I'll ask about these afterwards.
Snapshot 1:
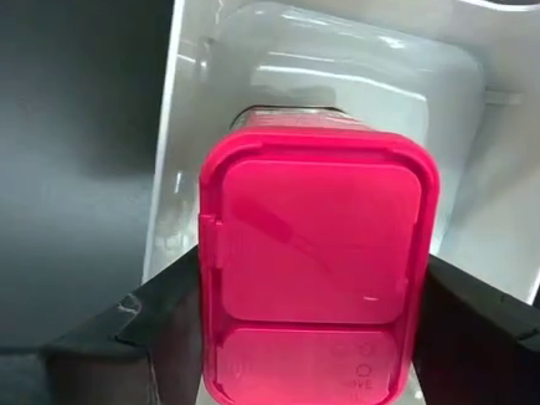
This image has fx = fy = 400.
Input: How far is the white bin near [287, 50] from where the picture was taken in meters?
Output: 0.162 metres
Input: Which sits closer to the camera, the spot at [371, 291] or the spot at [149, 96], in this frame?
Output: The spot at [371, 291]
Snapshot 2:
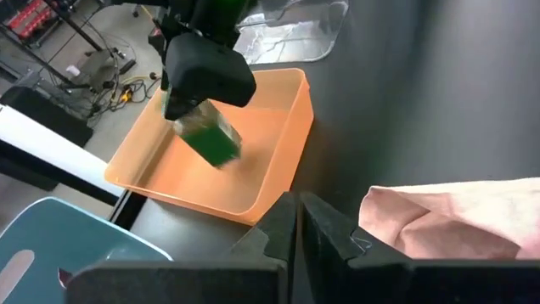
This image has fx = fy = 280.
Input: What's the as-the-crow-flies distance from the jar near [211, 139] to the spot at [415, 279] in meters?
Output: 0.289 metres
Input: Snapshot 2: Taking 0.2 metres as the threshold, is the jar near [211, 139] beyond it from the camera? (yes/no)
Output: Yes
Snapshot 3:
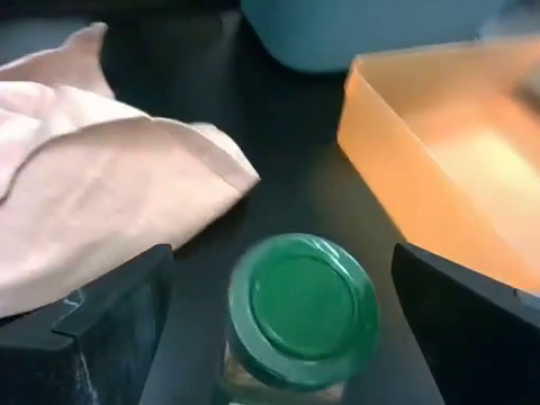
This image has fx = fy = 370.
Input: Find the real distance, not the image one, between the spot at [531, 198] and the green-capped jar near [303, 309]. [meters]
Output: 0.293 metres
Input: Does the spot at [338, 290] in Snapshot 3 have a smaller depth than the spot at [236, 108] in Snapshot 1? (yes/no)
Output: Yes
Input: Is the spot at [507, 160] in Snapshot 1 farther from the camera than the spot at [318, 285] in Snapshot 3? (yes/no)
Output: Yes
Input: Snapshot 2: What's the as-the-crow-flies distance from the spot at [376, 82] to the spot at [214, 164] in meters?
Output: 0.234 metres
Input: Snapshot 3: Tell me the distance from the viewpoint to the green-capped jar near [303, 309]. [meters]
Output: 0.102 metres
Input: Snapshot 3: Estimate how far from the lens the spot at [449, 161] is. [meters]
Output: 0.319 metres
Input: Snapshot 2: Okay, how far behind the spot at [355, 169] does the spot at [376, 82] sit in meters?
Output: 0.052 metres
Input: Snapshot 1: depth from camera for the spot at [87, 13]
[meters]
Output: 0.153 metres
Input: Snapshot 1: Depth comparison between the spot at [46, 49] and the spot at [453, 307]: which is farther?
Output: The spot at [46, 49]
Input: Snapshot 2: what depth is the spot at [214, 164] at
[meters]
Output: 0.339 metres
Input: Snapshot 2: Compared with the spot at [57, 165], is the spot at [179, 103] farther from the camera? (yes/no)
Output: No
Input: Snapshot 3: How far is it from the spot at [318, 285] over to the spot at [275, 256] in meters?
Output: 0.015 metres
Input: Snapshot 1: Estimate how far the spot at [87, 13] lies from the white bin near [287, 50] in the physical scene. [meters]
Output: 0.079 metres
